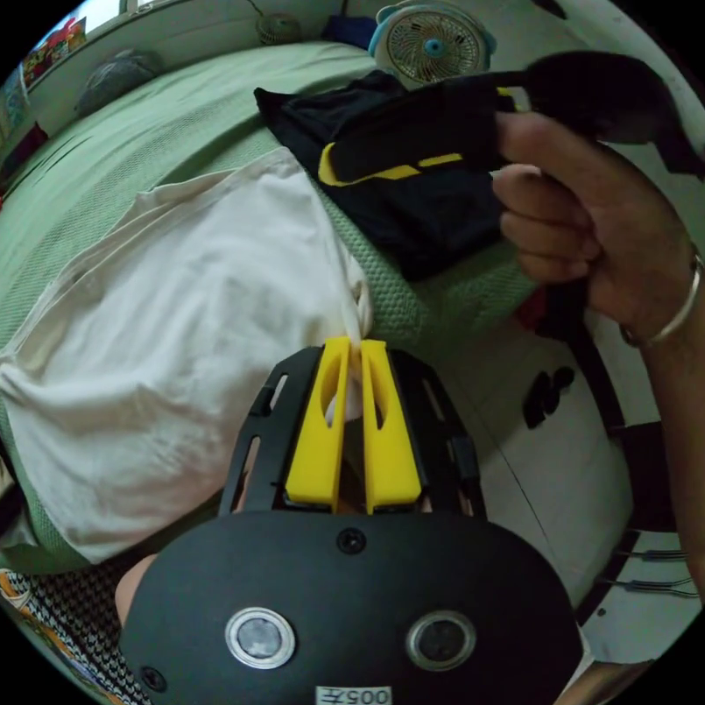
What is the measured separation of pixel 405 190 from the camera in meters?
0.23

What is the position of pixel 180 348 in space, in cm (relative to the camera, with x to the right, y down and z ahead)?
(-14.7, -0.3, 18.1)

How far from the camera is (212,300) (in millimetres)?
195

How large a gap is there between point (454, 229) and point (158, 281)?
0.32 m

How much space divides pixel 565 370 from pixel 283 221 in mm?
1199

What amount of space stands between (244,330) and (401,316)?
14.3 cm

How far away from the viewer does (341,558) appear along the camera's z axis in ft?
0.14

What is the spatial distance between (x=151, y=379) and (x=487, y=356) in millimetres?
937

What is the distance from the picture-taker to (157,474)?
163 millimetres

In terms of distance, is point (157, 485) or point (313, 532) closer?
point (313, 532)

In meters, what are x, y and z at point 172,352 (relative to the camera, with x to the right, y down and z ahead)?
(-0.154, 0.000, 0.179)

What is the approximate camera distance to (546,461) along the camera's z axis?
76.5 cm

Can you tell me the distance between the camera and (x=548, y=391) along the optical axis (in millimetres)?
808

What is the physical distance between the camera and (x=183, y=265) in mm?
204

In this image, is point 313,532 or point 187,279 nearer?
point 313,532

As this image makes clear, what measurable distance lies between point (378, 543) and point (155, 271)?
11.39 inches

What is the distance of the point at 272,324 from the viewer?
0.646 feet

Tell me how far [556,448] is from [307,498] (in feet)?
3.96

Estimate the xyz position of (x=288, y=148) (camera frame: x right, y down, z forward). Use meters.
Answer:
(-0.085, -0.267, 0.251)

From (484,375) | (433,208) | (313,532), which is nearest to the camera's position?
(313,532)

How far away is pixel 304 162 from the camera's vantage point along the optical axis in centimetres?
24.7

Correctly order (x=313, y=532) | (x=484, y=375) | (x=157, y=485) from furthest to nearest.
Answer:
1. (x=484, y=375)
2. (x=157, y=485)
3. (x=313, y=532)

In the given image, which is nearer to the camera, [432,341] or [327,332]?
[327,332]
